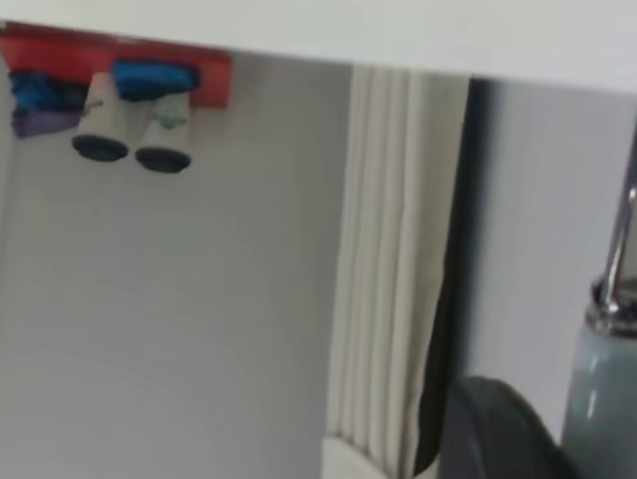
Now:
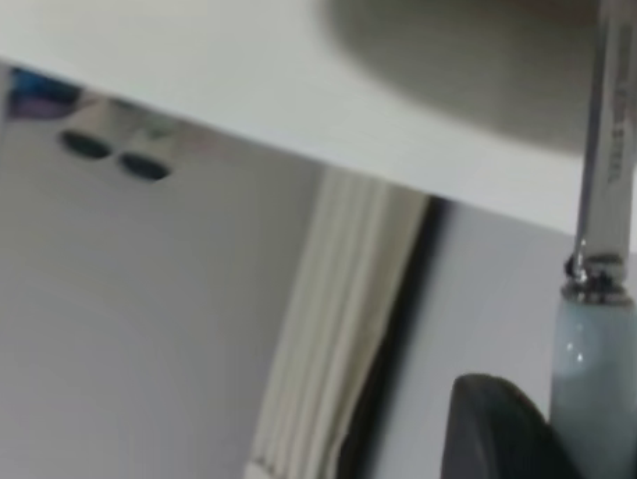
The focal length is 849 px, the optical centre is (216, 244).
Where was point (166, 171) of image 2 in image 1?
[186, 161]
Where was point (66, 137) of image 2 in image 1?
[79, 143]
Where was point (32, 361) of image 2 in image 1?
[85, 377]
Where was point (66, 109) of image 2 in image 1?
[74, 117]
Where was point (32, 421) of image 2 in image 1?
[96, 437]
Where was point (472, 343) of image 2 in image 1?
[542, 261]
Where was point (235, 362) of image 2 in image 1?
[291, 342]
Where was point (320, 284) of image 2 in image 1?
[366, 242]
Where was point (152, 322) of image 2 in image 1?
[199, 316]
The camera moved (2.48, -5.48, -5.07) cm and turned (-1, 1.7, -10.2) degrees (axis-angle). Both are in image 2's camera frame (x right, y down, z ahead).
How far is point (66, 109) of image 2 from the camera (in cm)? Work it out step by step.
Match in image 1: (74, 117)
Lens distortion: small
Without the rotation = (74, 117) rotated by (1, -1.7, 10.2) degrees = (74, 76)
Parallax in y = 76 - 109 = -33 px
Pixels from centre = 76 - 244 = -168 px
Depth = (focal length * move down - pixels from centre * move ahead) / parallax = (849 * (-5.48) - (-168) * (-5.07)) / (-33) = (-4652.52 - 851.76) / (-33) = -5504.28 / (-33) = 166.8 cm
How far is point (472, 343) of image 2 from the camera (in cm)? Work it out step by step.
Match in image 1: (542, 261)
Lens distortion: small
Without the rotation = (542, 261) rotated by (1, -1.7, 10.2) degrees = (507, 301)
Parallax in y = 301 - 343 = -42 px
Pixels from centre = 301 - 244 = 57 px
Depth = (focal length * move down - pixels from centre * move ahead) / parallax = (849 * (-5.48) - 57 * (-5.07)) / (-42) = (-4652.52 - (-288.99)) / (-42) = -4363.53 / (-42) = 103.9 cm
